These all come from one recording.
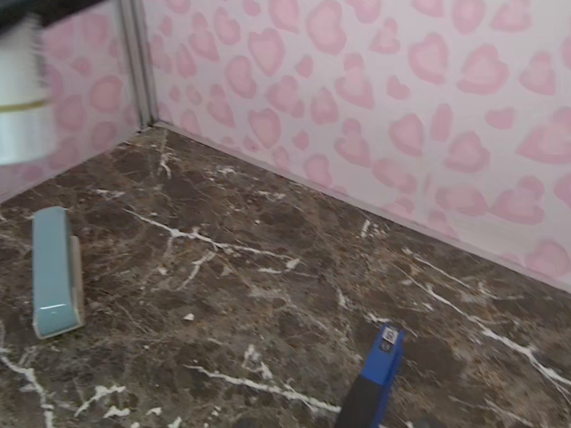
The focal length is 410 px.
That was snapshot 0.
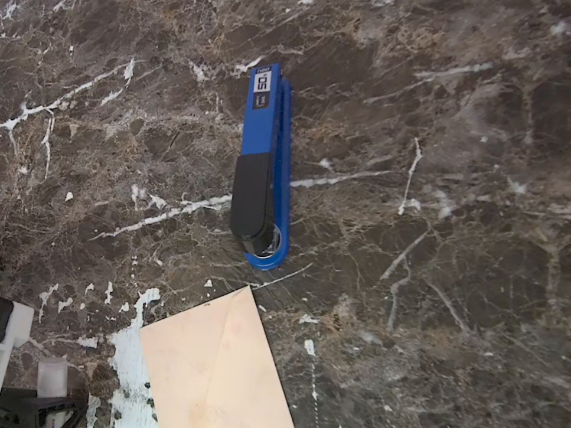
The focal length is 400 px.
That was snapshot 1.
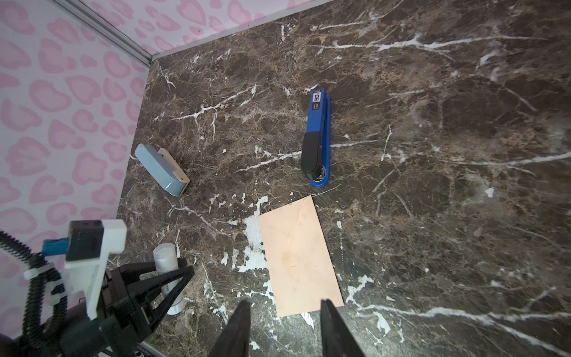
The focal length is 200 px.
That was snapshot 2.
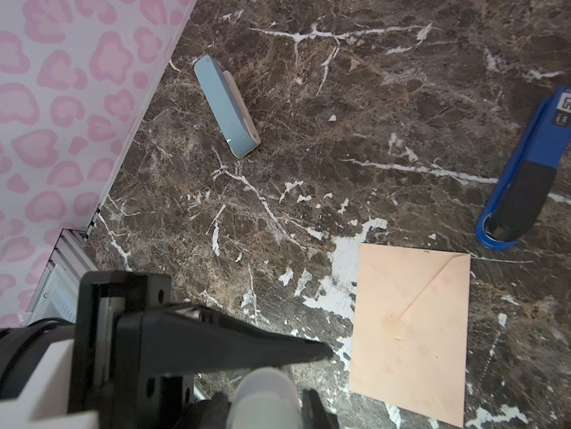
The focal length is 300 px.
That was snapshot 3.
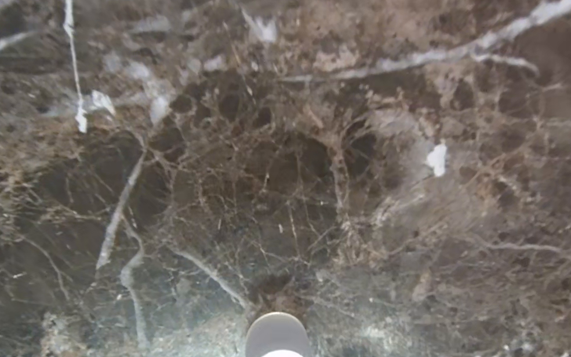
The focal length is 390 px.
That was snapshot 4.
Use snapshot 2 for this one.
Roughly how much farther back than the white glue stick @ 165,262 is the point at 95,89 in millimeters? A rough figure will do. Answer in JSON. {"result_mm": 318}
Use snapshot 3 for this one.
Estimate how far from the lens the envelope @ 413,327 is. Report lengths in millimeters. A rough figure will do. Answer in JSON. {"result_mm": 334}
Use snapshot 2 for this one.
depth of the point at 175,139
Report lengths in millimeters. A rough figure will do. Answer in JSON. {"result_mm": 524}
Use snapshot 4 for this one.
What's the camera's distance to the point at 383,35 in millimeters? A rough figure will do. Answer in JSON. {"result_mm": 142}
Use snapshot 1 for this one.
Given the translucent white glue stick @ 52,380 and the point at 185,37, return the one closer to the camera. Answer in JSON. {"result": "translucent white glue stick @ 52,380"}
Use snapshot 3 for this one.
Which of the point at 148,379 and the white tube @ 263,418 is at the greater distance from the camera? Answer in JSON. {"result": "point at 148,379"}
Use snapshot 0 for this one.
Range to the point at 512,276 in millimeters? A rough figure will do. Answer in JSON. {"result_mm": 545}
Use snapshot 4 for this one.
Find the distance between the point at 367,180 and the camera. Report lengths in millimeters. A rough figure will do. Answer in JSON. {"result_mm": 148}
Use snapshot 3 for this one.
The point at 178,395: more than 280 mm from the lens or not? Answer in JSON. {"result": false}
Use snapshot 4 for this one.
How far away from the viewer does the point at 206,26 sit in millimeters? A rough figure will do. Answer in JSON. {"result_mm": 137}
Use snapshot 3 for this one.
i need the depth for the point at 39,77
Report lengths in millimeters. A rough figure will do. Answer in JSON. {"result_mm": 473}
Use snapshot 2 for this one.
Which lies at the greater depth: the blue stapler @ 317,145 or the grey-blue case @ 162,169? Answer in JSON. {"result": "grey-blue case"}
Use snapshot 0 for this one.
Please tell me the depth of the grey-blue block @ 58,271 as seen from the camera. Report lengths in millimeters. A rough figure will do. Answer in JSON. {"result_mm": 488}
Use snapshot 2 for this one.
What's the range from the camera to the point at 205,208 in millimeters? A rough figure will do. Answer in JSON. {"result_mm": 439}
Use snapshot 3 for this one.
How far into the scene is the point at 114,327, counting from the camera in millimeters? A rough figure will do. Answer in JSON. {"result_mm": 116}
